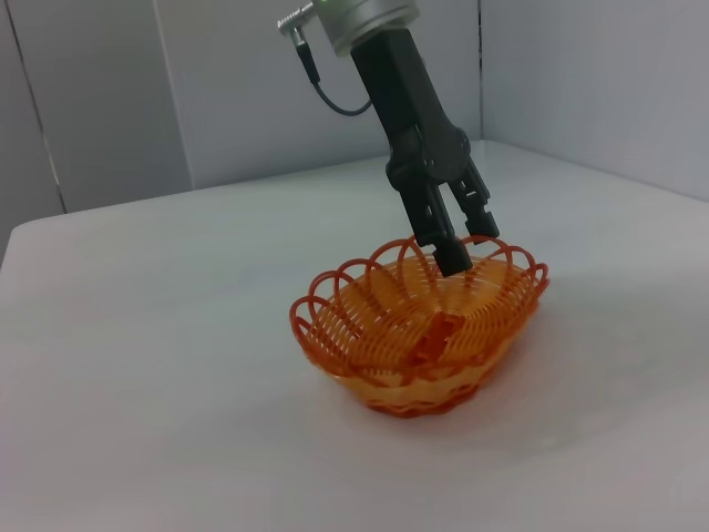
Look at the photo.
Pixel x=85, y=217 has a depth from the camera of 75.1 cm.
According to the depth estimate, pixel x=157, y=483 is 31.2 cm from the camera.
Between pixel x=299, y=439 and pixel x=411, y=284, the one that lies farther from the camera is pixel x=411, y=284.
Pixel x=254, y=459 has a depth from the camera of 32.1 cm.
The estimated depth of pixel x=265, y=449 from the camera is 32.8 cm.
